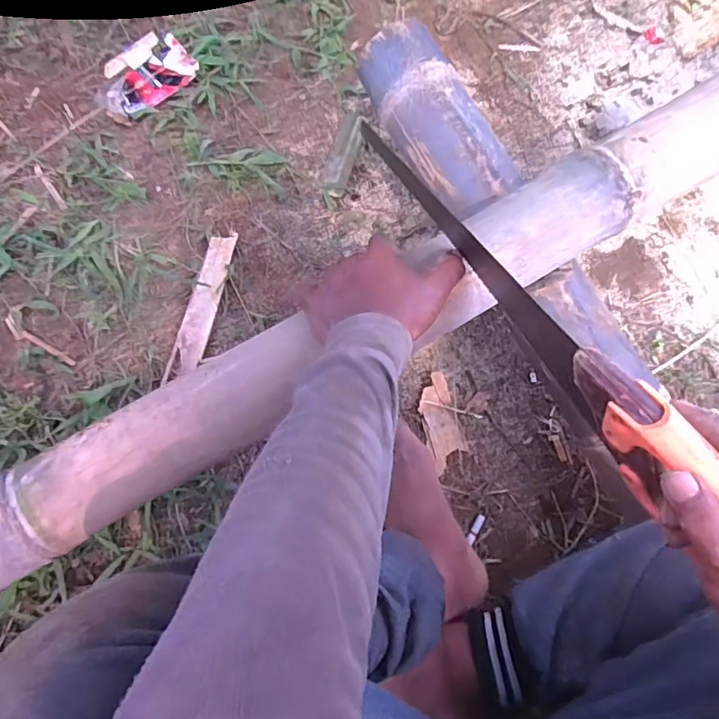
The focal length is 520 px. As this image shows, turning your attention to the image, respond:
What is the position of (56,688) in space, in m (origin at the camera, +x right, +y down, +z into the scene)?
(-0.137, 0.148, 0.236)

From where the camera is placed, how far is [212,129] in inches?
29.04

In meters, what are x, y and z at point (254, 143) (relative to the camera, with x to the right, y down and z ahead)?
(-0.147, -0.302, 0.735)

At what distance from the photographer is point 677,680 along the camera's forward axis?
0.358m

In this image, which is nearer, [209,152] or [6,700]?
[6,700]

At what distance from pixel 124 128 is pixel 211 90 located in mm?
133

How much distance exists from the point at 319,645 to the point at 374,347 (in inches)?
7.88

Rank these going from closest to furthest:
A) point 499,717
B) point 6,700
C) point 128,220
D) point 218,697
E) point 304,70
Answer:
1. point 218,697
2. point 6,700
3. point 499,717
4. point 128,220
5. point 304,70

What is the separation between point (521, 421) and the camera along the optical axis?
64.1 centimetres

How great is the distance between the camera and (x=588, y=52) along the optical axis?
0.825 m

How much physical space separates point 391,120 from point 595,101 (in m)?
0.388

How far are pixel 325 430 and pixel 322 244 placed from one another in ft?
1.444

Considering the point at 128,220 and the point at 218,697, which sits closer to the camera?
the point at 218,697

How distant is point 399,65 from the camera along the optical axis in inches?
22.84

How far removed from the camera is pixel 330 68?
780 millimetres

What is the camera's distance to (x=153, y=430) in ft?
1.460

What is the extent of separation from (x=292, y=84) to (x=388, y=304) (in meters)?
0.531

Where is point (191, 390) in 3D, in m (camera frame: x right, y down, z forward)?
(-0.144, 0.027, 0.448)

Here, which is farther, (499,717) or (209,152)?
(209,152)

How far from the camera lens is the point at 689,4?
86.1 cm

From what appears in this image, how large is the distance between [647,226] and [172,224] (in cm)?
64.4

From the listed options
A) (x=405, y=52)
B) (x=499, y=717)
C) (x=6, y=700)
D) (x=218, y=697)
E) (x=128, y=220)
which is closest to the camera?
(x=218, y=697)

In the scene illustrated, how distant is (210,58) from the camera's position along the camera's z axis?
76.4 cm
